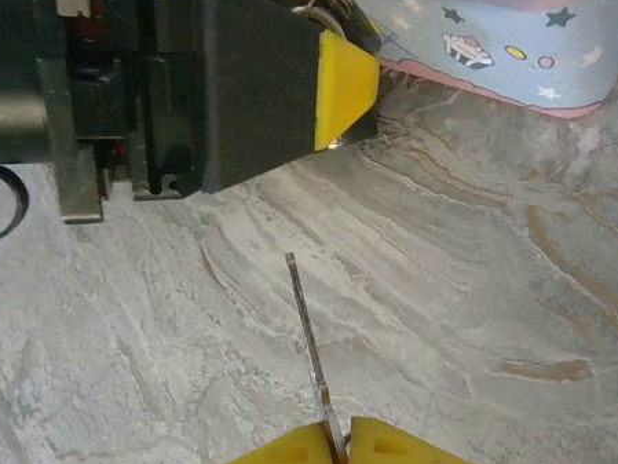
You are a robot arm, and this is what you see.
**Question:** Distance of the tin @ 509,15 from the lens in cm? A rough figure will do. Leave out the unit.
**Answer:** 12

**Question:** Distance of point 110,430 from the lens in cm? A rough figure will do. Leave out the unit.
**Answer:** 23

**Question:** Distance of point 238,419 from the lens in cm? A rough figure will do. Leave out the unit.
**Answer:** 20

